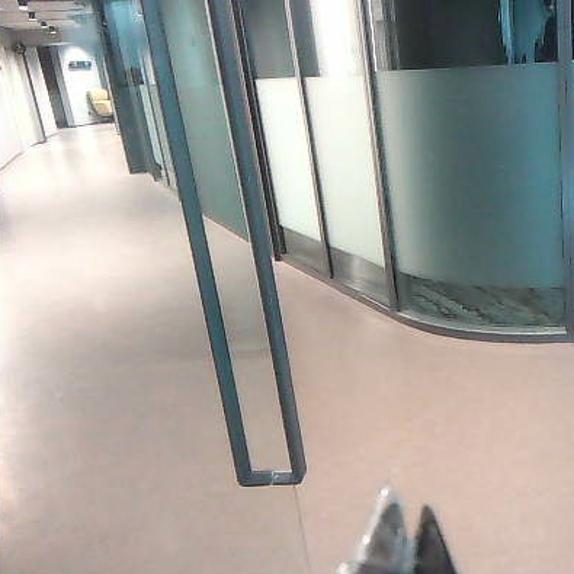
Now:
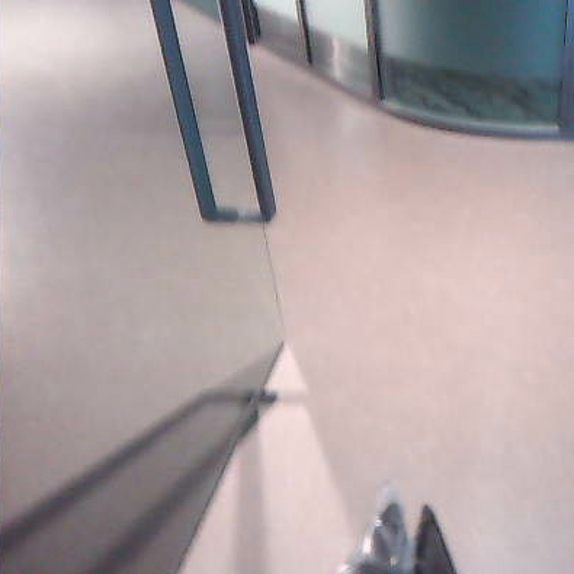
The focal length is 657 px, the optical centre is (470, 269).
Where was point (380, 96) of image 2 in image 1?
[397, 308]
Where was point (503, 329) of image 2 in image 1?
[528, 561]
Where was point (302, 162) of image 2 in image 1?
[326, 378]
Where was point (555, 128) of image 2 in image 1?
[563, 331]
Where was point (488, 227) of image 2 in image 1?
[506, 441]
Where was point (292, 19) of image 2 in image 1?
[315, 238]
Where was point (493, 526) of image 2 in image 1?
out of view
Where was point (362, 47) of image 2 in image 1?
[379, 263]
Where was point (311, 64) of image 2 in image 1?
[333, 278]
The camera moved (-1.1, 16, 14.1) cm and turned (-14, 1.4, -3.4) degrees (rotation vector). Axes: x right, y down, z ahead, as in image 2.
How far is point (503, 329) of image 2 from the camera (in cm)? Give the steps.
Match in image 1: (528, 561)
Lens distortion: small
With the camera's turn undone = (528, 561) rotated by (14, -1.4, 3.4) degrees = (497, 386)
Disparity in y = 386 - 329 = 57 px
Pixels from centre = 386 - 269 = 117 px
Depth = (focal length × move down - pixels from centre × move ahead) / disparity = (657 × 16 - 117 × 14.1) / 57 = (10512 - 1649.7) / 57 = 8862.3 / 57 = 155.5 cm
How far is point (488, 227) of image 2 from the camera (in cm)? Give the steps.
Match in image 1: (506, 441)
Lens distortion: small
With the camera's turn undone = (506, 441) rotated by (14, -1.4, 3.4) degrees = (484, 278)
Disparity in y = 278 - 227 = 51 px
Pixels from centre = 278 - 269 = 9 px
Depth = (focal length × move down - pixels from centre × move ahead) / disparity = (657 × 16 - 9 × 14.1) / 51 = (10512 - 126.9) / 51 = 10385.1 / 51 = 203.6 cm
